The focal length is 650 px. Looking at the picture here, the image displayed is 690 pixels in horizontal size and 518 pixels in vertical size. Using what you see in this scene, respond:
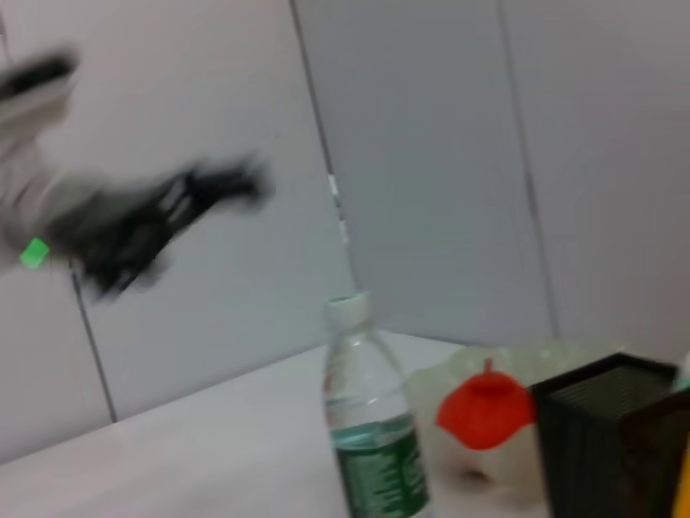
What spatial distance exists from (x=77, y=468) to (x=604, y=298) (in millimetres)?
600

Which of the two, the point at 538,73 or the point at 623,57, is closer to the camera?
the point at 623,57

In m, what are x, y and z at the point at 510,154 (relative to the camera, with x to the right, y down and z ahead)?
(0.172, -0.114, 0.711)

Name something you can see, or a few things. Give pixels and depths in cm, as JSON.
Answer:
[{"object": "bottle", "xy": [372, 431], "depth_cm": 42.3}]

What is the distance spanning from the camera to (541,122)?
2.177 feet

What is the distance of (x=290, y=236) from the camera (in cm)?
100.3

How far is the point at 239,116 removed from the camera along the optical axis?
0.96 metres

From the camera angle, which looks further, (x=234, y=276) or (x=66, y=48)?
(x=234, y=276)

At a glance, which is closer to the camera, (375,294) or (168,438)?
(168,438)

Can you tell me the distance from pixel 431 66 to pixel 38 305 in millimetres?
577

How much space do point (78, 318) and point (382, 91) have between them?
50.1 cm

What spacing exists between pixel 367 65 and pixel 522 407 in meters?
0.54

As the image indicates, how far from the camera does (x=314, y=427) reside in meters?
0.70

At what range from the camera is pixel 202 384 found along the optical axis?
3.100 feet

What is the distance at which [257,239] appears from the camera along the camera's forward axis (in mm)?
977

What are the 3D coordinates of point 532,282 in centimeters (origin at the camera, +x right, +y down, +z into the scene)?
(20.2, 2.5, 73.6)

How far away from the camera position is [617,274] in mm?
638

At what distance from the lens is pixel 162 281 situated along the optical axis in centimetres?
91.4
